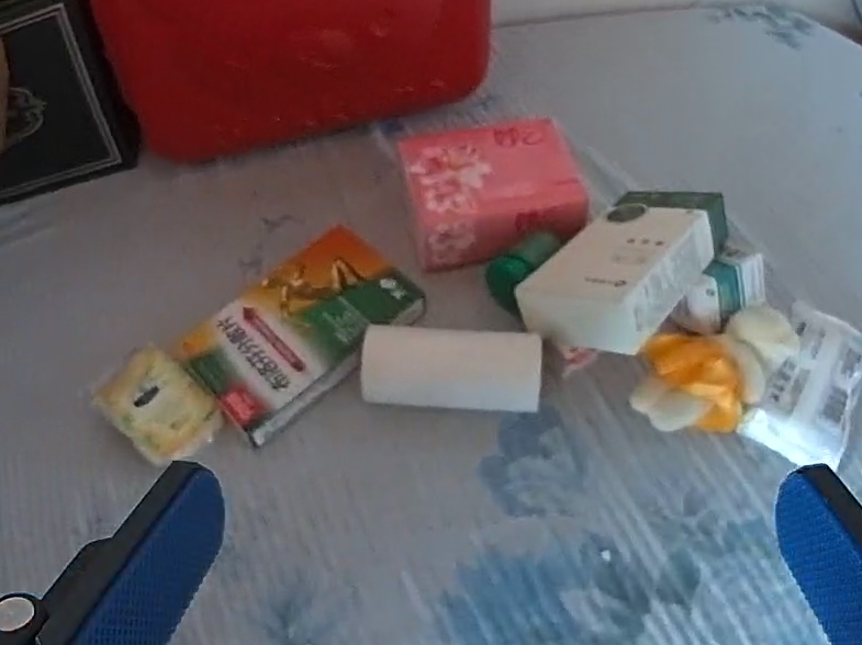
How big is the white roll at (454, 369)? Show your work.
True size ≈ 10.0 cm
Opposite edges: (361, 364), (541, 374)
Apparent size = √((541 - 361)² + (374 - 364)²) = 180 px
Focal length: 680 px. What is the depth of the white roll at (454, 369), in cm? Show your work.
Distance = focal length · true size / apparent size = 680 · 10.0 / 180 = 37.8 cm
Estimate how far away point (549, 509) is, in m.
0.363
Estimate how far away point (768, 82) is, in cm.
64.1
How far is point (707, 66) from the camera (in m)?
0.651
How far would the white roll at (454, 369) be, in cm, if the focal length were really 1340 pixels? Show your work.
Distance = focal length · true size / apparent size = 1340 · 10.0 / 180 = 74.4 cm
